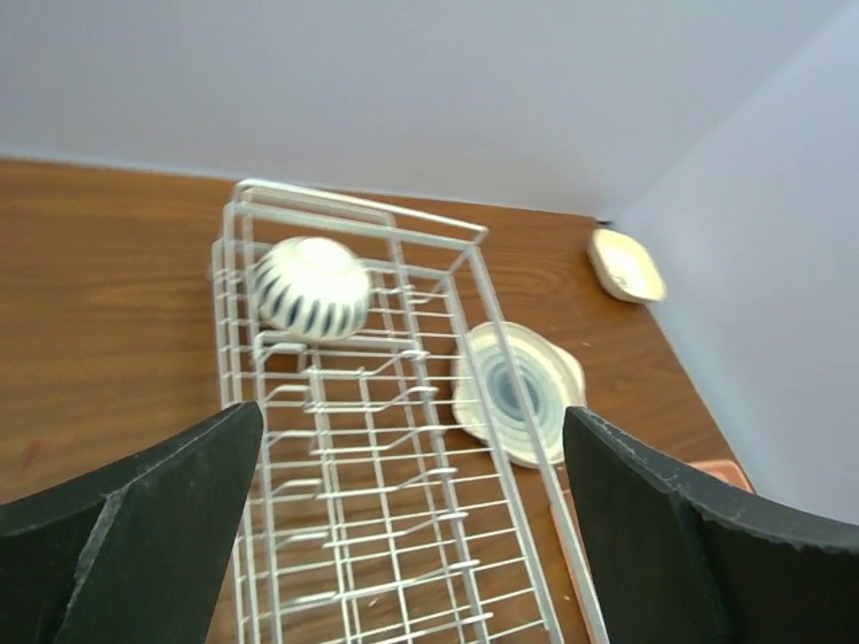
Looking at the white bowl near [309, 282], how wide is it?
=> 10.3 cm
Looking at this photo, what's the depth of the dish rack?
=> 47.0 cm
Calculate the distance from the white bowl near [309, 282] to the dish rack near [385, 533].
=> 23.3 cm
